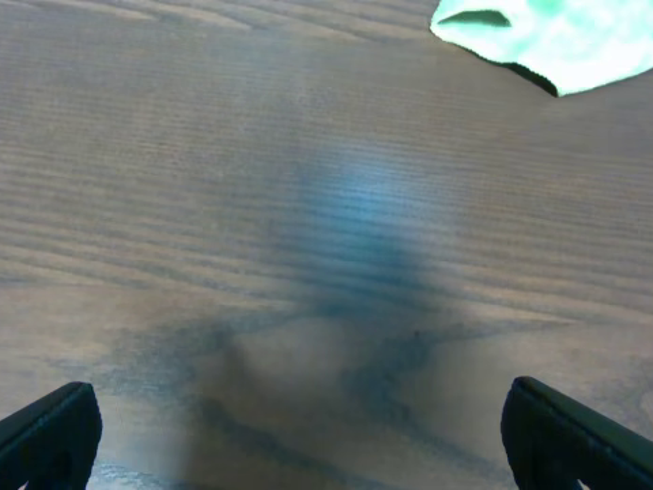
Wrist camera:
From the wrist camera view, how far is the cloth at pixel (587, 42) from the fingertips?
A: 31.3 centimetres
B: 18.5 centimetres
A
